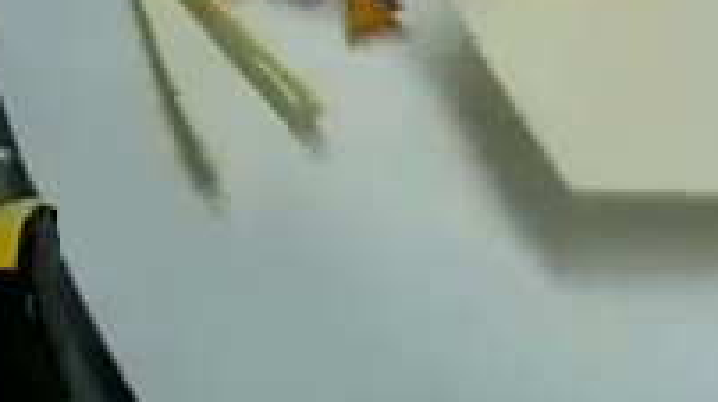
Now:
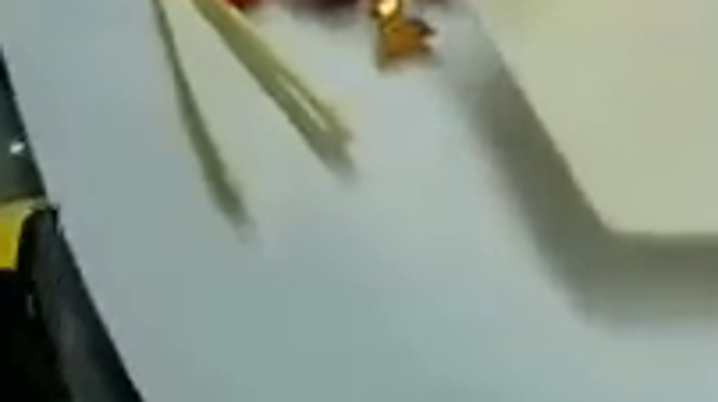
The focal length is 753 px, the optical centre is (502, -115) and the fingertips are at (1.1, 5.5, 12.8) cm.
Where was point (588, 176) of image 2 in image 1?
[554, 142]
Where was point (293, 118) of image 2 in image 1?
[266, 94]
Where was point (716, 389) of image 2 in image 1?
[687, 346]
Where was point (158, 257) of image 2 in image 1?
[136, 236]
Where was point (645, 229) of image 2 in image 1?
[609, 188]
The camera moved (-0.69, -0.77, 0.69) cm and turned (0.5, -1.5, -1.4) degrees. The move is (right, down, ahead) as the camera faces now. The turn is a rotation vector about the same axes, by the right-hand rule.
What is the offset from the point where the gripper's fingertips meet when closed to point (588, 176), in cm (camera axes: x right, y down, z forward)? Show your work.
In image 1: (554, 142)
Lens distortion: too large to triangulate
Depth ≈ 21.9 cm
Right of the camera ≈ 2.6 cm
Down from the camera ≈ 9.0 cm
Offset = (right, down, depth) - fingertips = (2.6, 9.0, 21.9) - (1.1, 5.5, 12.8) = (1.5, 3.5, 9.1) cm
Between the fingers? no
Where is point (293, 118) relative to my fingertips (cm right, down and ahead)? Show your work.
In image 1: (266, 94)
Lens distortion: too large to triangulate
Depth ≈ 27.6 cm
Right of the camera ≈ -8.2 cm
Down from the camera ≈ 9.1 cm
Offset = (right, down, depth) - fingertips = (-8.2, 9.1, 27.6) - (1.1, 5.5, 12.8) = (-9.3, 3.6, 14.8) cm
Between the fingers? no
